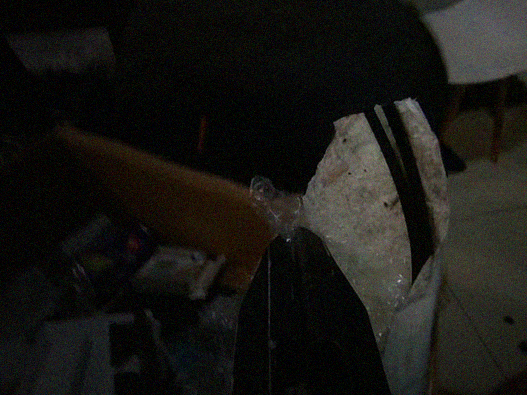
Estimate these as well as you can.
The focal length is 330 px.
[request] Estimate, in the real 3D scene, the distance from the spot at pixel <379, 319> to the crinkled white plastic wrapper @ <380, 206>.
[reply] It comes to 36 millimeters.
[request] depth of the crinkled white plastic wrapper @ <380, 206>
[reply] Around 112 millimeters.
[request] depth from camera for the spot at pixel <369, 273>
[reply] 106 millimeters or so.
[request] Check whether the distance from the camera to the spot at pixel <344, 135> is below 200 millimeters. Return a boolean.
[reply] True
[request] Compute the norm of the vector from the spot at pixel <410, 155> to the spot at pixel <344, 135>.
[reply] It's about 22 millimeters.
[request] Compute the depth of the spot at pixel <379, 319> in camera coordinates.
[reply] 97 millimeters.
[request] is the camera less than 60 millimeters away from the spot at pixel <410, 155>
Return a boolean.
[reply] False
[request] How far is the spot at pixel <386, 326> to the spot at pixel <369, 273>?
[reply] Roughly 17 millimeters in a straight line.
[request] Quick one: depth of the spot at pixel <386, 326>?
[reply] Looks like 95 millimeters.
